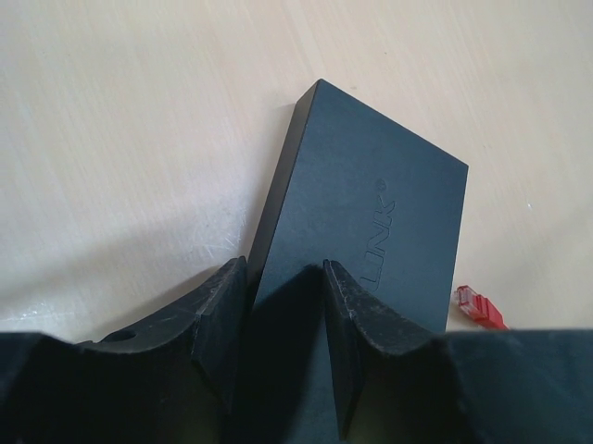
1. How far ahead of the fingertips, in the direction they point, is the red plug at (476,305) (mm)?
10mm
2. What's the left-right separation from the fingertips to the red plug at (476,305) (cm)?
Right: 10.5cm
